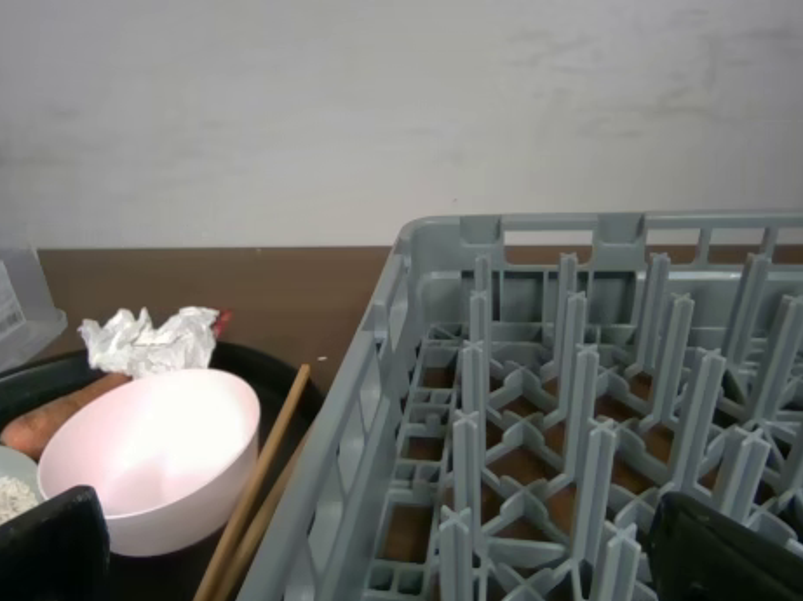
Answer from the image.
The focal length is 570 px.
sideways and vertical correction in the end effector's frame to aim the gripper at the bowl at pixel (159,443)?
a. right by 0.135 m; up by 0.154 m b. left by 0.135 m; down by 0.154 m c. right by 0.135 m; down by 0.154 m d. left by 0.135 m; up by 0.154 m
b. left by 0.135 m; down by 0.154 m
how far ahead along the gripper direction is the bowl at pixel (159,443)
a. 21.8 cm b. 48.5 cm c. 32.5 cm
a. 21.8 cm
